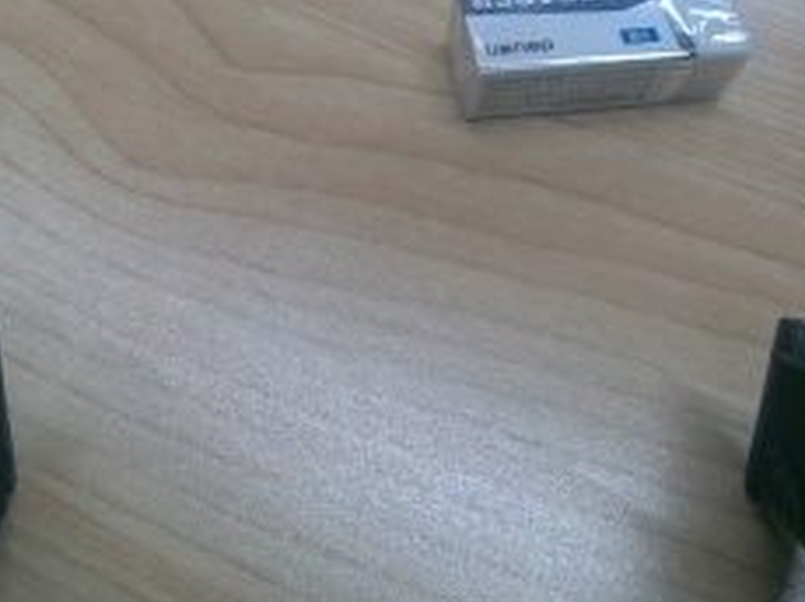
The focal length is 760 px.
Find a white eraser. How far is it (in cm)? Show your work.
Position in the image: (603, 43)
Edge pixels: (453, 56), (746, 32)
Size in pixels = sqrt((746 - 453)**2 + (56 - 32)**2) = 294 px
Actual size ~ 4.4 cm
Distance = focal length * actual size / size in pixels = 760 * 4.4 / 294 = 11.4 cm
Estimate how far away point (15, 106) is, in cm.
12.3
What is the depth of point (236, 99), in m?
0.124
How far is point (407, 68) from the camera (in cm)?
12.7
